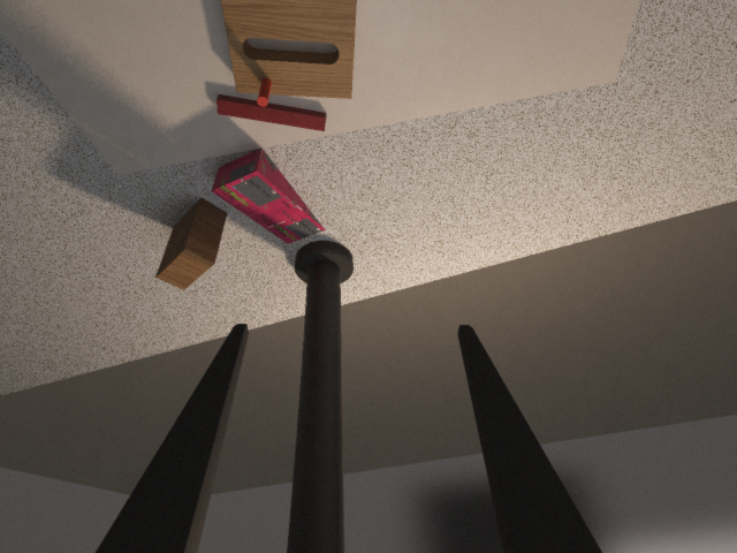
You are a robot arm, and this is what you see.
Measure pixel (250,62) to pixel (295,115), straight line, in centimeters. 7.0cm
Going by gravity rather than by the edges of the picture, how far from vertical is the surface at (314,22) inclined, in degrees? 90 deg
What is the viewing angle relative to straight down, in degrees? 51 deg
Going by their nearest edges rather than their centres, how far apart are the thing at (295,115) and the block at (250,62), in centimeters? 1.8cm
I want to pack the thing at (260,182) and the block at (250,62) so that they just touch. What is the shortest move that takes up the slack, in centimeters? 7.6cm
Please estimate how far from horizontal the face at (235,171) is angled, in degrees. 90 deg
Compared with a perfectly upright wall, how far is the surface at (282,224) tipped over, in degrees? 74 deg
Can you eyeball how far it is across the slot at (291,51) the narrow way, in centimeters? 1.9cm
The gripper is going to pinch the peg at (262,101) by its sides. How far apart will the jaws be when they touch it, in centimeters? 1.0cm
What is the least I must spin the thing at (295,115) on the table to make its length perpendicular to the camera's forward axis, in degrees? 12 deg
